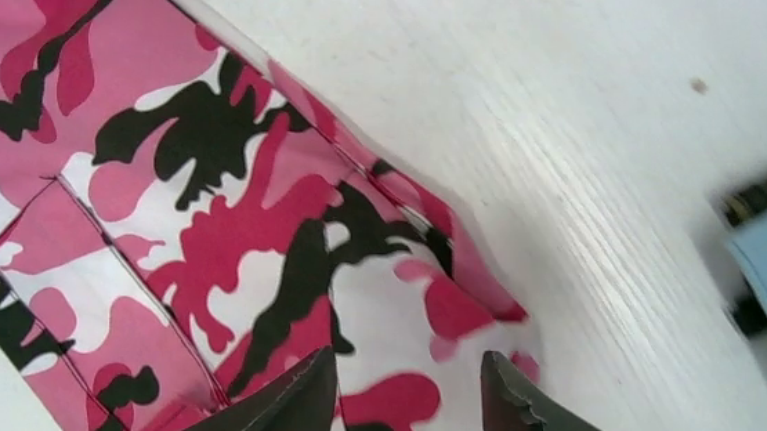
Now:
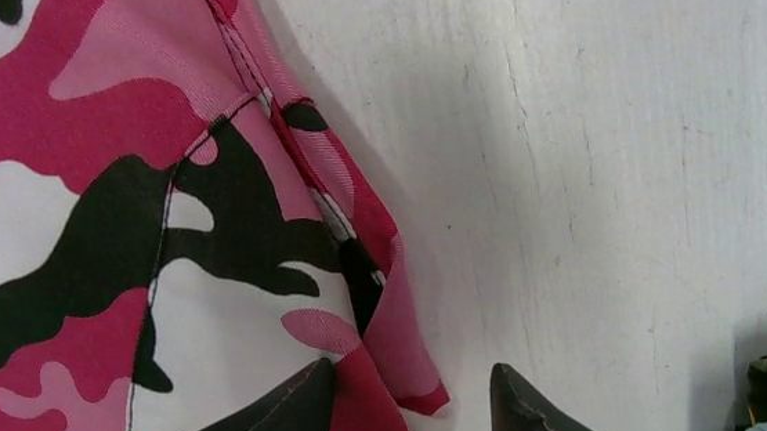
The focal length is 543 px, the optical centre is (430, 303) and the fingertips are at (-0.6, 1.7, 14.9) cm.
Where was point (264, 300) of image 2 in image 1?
[383, 266]
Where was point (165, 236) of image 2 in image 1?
[329, 258]
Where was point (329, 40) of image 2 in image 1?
[384, 130]
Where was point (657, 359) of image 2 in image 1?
[661, 238]
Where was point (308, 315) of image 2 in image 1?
[407, 264]
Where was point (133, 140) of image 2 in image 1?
[304, 211]
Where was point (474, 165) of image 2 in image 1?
[487, 161]
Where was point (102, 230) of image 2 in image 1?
[299, 268]
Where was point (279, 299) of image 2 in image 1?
[390, 260]
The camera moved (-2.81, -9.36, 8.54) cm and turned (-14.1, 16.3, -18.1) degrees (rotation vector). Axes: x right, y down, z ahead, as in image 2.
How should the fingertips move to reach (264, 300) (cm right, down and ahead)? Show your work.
Match in image 1: (383, 266)
Lens distortion: small
Without the rotation = (383, 266) rotated by (14.1, -16.3, 18.1) degrees = (253, 80)
Disparity in y = 80 - 300 = -220 px
Pixels from centre = 80 - 303 = -223 px
Depth = (focal length * move down - pixels from centre * move ahead) / disparity = (543 * (-9.36) - (-223) * 8.54) / (-220) = (-5082.48 - (-1904.42)) / (-220) = -3178.06 / (-220) = 14.4 cm
Right of the camera = (x - centre x) * depth / focal length = (264 - 430) * 14.4 / 543 = -4.4 cm
Down from the camera = (y - centre y) * depth / focal length = (300 - 303) * 14.4 / 543 = -0.1 cm
Offset = (right, down, depth) - fingertips = (-4.4, -0.1, 14.4) - (-0.6, 1.7, 14.9) = (-3.8, -1.8, -0.5) cm
If I closed now, would that point be between the fingertips? maybe
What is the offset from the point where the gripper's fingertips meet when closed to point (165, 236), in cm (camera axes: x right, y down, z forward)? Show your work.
Match in image 1: (329, 258)
Lens distortion: small
Without the rotation = (329, 258) rotated by (14.1, -16.3, 18.1) degrees = (191, 45)
Disparity in y = 45 - 236 = -191 px
Pixels from centre = 45 - 303 = -258 px
Depth = (focal length * move down - pixels from centre * move ahead) / disparity = (543 * (-9.36) - (-258) * 8.54) / (-191) = (-5082.48 - (-2203.32)) / (-191) = -2879.16 / (-191) = 15.1 cm
Right of the camera = (x - centre x) * depth / focal length = (165 - 430) * 15.1 / 543 = -7.4 cm
Down from the camera = (y - centre y) * depth / focal length = (236 - 303) * 15.1 / 543 = -1.9 cm
Offset = (right, down, depth) - fingertips = (-7.4, -1.9, 15.1) - (-0.6, 1.7, 14.9) = (-6.8, -3.6, 0.2) cm
If I closed now, would that point be between the fingertips? no
